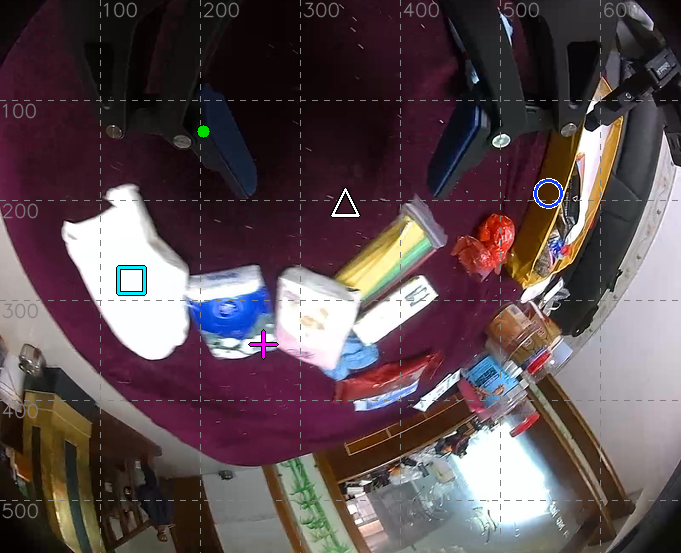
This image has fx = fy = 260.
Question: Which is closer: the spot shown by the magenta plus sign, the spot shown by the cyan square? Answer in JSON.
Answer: {"estimate": "spot shown by the cyan square"}

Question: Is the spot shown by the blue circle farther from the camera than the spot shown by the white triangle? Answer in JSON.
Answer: {"estimate": true}

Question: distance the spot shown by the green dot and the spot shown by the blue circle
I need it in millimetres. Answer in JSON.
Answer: {"estimate_mm": 328}

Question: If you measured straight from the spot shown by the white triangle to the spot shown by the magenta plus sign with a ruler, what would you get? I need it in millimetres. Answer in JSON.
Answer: {"estimate_mm": 121}

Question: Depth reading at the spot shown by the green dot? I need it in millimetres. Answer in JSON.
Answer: {"estimate_mm": 64}

